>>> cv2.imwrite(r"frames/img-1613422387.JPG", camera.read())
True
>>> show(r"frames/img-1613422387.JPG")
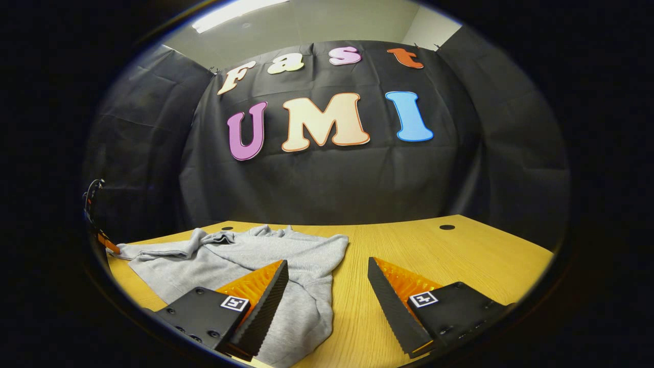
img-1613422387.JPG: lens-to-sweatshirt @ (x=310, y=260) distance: 33.9cm
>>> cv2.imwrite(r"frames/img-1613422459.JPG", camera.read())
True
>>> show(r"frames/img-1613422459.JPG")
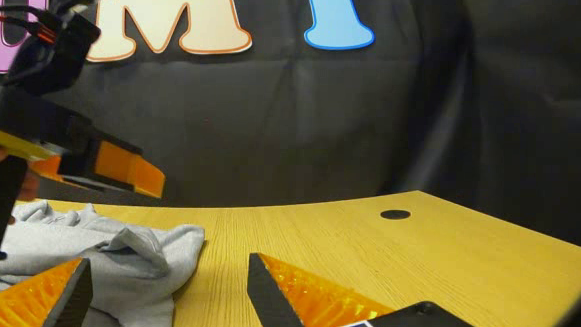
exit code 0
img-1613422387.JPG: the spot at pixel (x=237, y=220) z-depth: 77.1cm
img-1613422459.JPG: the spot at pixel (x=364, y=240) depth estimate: 48.2cm
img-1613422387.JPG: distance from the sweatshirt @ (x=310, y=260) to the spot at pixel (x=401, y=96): 82.8cm
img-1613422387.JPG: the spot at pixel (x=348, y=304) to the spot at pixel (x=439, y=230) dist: 42.1cm
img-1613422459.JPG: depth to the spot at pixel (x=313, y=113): 69.2cm
